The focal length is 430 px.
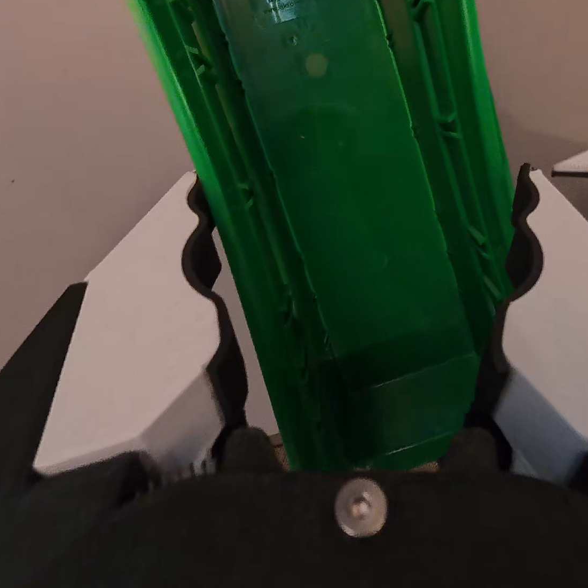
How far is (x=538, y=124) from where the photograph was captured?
26.9 cm

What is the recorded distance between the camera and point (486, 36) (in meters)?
0.25

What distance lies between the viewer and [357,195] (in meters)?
0.21

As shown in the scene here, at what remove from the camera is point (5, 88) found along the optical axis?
287 mm

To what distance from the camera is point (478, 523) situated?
0.05 m

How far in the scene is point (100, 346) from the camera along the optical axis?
0.08 m

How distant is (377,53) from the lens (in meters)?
0.18

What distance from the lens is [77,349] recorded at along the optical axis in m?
0.08

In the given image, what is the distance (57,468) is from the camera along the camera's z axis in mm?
69
